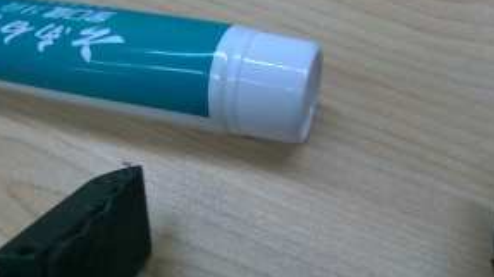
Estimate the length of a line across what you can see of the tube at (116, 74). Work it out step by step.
Real size: about 2.7 cm
Opposite edges: (111, 110), (125, 11)
Size in the image = sqrt((125 - 111)^2 + (110 - 11)^2) = 100 px
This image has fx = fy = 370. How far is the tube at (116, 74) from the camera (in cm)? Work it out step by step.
Distance from the camera = focal length * real size / size in the image = 370 * 2.7 / 100 = 10.0 cm
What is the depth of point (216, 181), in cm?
11.0
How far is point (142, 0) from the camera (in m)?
0.141
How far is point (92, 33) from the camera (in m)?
0.099
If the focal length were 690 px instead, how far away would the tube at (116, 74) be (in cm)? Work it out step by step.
Distance from the camera = focal length * real size / size in the image = 690 * 2.7 / 100 = 18.6 cm
